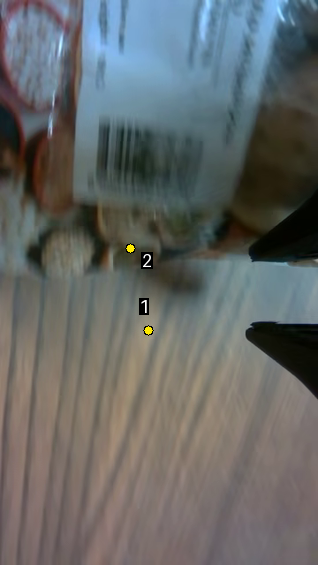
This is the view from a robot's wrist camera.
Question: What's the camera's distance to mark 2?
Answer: 10 cm

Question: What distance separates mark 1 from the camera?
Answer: 11 cm

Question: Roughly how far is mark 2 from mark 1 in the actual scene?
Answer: 3 cm

